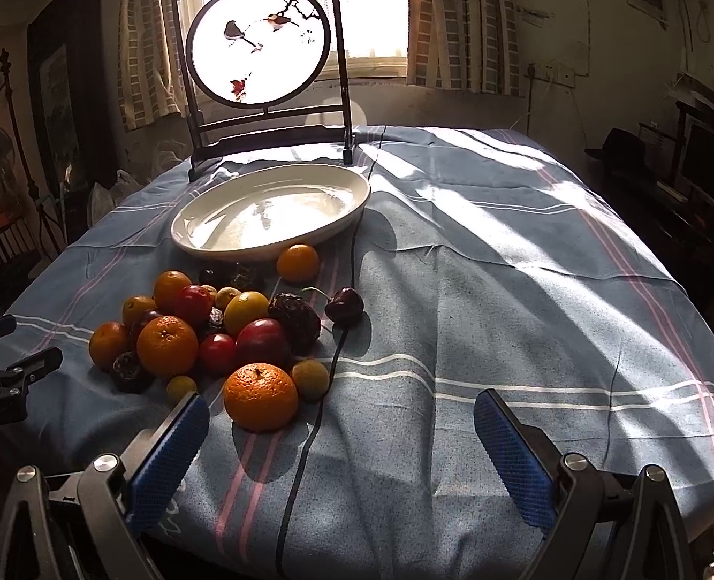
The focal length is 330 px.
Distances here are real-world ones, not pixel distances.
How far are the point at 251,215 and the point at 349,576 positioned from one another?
408mm

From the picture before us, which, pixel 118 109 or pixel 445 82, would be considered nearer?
pixel 445 82

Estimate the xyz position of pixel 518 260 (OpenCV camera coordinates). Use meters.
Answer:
(0.167, -0.031, 0.311)

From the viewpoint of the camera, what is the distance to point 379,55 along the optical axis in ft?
3.562

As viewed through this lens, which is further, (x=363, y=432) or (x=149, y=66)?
(x=149, y=66)

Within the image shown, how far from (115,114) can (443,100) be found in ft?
5.215

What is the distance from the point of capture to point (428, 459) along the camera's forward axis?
0.152m

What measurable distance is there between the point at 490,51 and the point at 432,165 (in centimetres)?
74.8

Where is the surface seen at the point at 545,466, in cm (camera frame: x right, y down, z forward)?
(4.9, 4.4, 6.5)

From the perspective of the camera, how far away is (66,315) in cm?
28.5

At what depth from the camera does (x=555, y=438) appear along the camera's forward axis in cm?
15.7

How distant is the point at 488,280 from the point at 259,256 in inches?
8.33

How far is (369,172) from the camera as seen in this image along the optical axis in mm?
520

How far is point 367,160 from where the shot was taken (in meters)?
0.591

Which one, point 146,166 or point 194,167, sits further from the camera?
point 146,166

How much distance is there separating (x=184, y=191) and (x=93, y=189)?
38.21 inches

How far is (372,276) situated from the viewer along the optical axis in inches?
11.02

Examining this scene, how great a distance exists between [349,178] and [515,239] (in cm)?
23.4

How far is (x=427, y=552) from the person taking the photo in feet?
0.370

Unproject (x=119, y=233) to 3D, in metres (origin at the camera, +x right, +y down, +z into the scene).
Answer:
(-0.400, -0.100, 0.445)

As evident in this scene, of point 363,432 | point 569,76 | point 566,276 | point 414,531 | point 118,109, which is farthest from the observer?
point 118,109

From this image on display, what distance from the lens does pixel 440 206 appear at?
42.1 centimetres

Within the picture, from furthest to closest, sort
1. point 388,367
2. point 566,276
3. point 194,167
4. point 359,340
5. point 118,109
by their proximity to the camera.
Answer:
point 118,109 > point 194,167 > point 566,276 > point 359,340 > point 388,367
